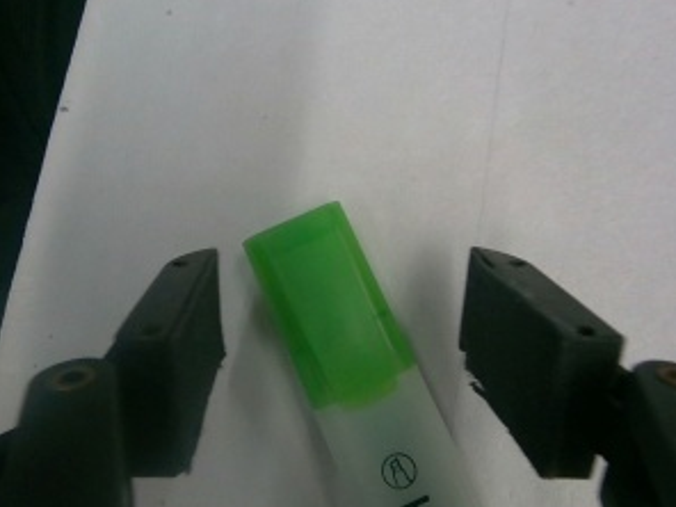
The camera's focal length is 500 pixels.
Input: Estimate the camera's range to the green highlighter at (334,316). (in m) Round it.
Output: Depth: 0.11 meters.
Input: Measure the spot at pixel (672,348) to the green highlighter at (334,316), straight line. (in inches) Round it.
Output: It's about 3 inches.
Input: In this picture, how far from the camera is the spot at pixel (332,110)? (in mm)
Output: 128 millimeters.
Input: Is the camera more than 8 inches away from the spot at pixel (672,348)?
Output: no
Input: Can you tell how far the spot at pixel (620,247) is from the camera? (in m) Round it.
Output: It's roughly 0.12 meters from the lens.
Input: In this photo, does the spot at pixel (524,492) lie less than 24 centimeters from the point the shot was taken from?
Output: yes
